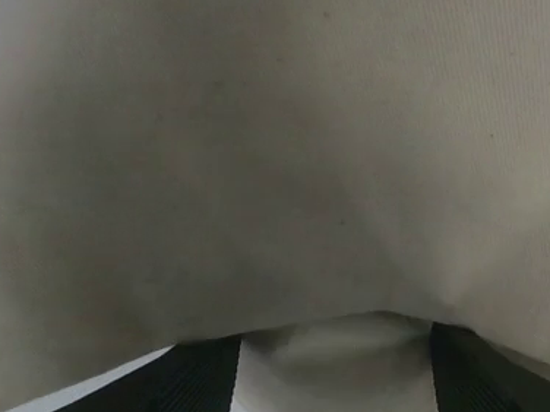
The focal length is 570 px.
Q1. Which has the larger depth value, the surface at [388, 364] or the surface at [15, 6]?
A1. The surface at [388, 364].

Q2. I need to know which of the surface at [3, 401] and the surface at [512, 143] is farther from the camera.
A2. The surface at [3, 401].

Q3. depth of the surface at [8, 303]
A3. About 13 centimetres.

